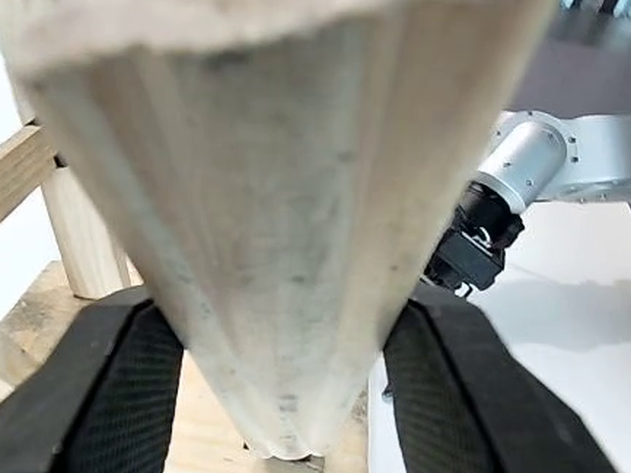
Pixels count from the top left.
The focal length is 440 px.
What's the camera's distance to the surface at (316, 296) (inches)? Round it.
The depth is 3in.
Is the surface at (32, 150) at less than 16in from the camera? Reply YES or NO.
YES
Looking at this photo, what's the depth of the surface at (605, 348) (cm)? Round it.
The camera is 36cm from the surface at (605, 348).
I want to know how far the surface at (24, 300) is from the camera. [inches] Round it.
I'd estimate 10in.
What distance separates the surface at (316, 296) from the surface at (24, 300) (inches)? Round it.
It's about 11in.
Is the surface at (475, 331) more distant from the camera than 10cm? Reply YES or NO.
NO
